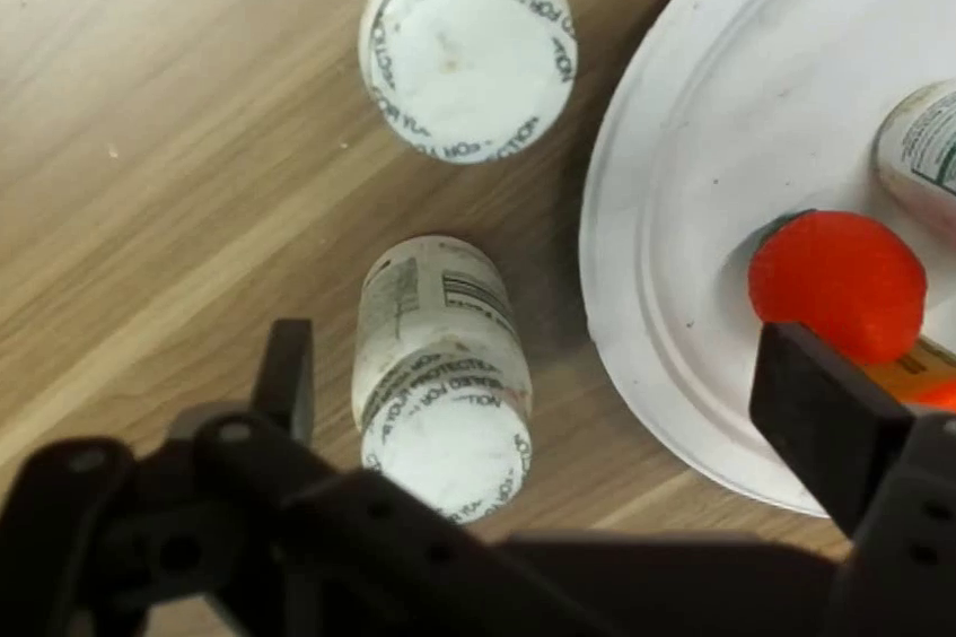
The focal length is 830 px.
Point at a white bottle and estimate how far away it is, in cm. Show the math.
Position in the image: (439, 373)
Edges: (353, 379), (529, 379)
Size in pixels = 529 - 353 = 176 px
Actual size ~ 4.3 cm
Depth = focal length * actual size / size in pixels = 830 * 4.3 / 176 = 20.3 cm
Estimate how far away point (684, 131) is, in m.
0.238
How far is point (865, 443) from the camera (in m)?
0.125
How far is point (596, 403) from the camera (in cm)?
28.2
